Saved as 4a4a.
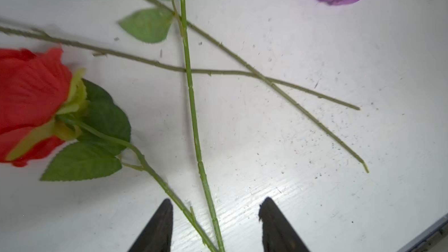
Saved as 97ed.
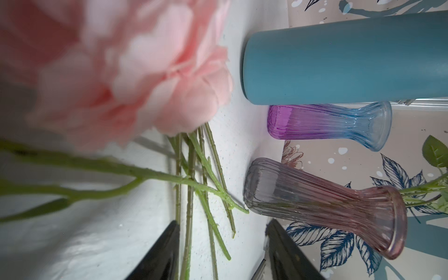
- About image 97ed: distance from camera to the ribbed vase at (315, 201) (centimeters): 25.9
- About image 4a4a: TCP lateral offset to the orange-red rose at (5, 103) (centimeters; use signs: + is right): -13.6
